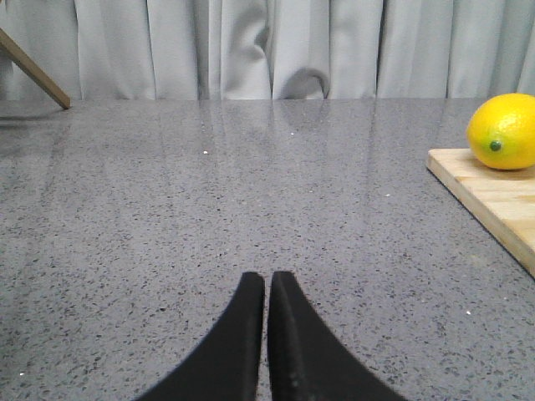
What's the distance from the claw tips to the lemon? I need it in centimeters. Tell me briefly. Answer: Something like 29.6 cm.
